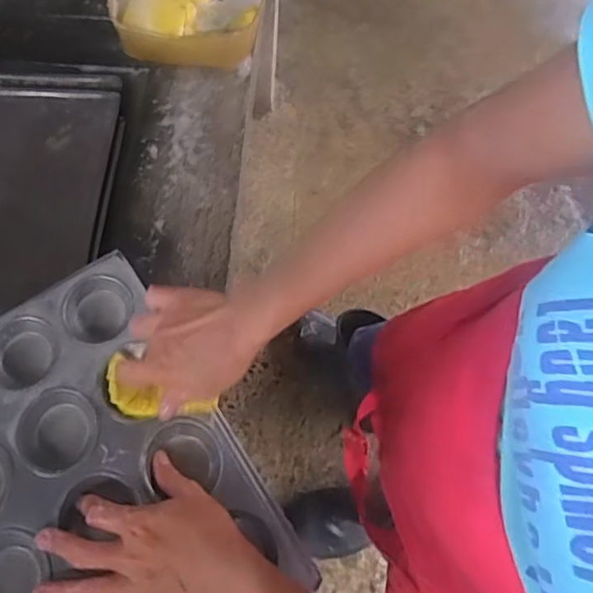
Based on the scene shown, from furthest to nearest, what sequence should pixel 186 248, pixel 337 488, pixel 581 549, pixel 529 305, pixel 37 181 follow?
pixel 337 488 > pixel 37 181 > pixel 186 248 > pixel 529 305 > pixel 581 549

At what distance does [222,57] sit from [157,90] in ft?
0.32

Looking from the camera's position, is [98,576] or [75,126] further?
[75,126]

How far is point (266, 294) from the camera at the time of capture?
43.4cm

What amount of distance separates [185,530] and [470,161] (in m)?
0.33

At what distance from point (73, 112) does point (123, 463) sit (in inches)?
20.76

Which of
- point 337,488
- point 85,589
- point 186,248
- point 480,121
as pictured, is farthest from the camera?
point 337,488

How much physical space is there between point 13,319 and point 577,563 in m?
0.45

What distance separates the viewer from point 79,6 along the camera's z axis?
0.73m

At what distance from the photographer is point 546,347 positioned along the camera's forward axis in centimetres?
27.6

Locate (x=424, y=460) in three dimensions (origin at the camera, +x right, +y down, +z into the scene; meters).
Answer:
(0.088, 0.114, 0.474)

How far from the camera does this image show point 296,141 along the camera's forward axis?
157.3 centimetres

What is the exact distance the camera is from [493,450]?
0.38 metres

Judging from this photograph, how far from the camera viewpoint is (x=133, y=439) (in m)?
0.50

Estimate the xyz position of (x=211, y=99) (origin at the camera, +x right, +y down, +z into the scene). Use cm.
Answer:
(-11.1, -25.6, 70.0)

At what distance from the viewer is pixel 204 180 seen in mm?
659

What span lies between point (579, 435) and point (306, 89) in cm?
150.6

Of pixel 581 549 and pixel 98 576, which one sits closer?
pixel 581 549

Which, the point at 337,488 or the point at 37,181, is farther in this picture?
the point at 337,488

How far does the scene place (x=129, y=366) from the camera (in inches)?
17.74

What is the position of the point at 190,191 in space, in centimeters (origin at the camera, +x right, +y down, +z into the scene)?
(-12.8, -12.6, 65.2)

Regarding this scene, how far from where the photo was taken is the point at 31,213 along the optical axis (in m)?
0.72

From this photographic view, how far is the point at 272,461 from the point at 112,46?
90.4cm
